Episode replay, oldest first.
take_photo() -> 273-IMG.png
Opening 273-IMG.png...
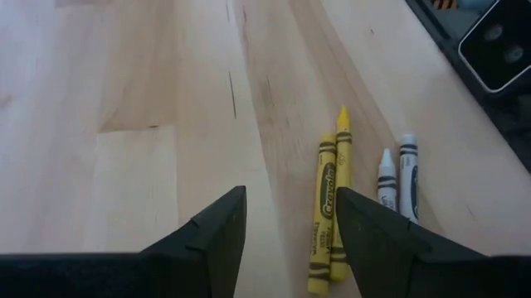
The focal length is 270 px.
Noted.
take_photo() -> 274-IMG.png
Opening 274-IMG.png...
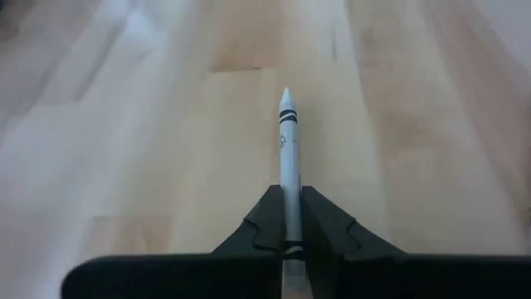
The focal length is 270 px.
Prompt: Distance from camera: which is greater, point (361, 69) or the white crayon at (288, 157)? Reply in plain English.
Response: Point (361, 69), I'd say.

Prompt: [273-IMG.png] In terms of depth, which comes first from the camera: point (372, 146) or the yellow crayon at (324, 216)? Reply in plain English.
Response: The yellow crayon at (324, 216) is the nearer one.

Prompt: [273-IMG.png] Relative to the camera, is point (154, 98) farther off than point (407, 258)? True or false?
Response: true

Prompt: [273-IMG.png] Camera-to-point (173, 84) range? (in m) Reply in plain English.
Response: 0.166 m or so.

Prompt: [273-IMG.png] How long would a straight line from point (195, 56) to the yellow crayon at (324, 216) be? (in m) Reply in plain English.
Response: 0.131 m or so.

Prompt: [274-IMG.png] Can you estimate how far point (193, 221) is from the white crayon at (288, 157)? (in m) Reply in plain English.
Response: Best guess: 0.049 m.

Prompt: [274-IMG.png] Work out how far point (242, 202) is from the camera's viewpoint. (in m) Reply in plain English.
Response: 0.116 m or so.

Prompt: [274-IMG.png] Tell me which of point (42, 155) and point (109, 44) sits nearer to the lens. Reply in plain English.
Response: Point (42, 155), by the look of it.

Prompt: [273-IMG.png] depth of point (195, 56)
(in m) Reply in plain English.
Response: 0.178 m from the camera.

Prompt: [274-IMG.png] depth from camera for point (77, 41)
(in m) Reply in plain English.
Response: 0.220 m, roughly.

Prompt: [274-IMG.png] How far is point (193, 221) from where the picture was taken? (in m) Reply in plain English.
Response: Point (193, 221) sits about 0.115 m away.

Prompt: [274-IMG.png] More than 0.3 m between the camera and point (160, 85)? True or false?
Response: false

